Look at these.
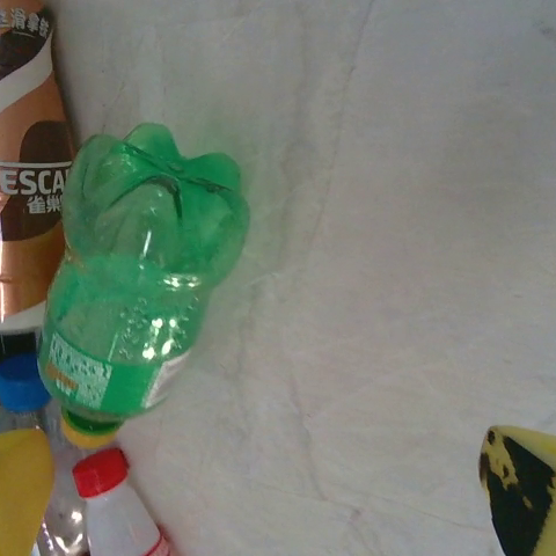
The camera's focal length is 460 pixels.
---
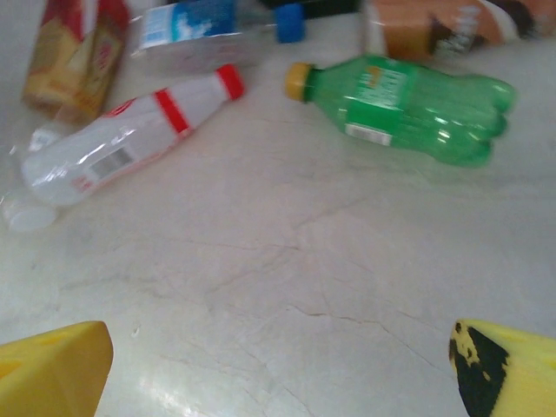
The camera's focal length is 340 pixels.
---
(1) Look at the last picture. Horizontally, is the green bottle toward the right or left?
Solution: Right.
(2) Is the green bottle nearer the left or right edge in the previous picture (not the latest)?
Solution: Left.
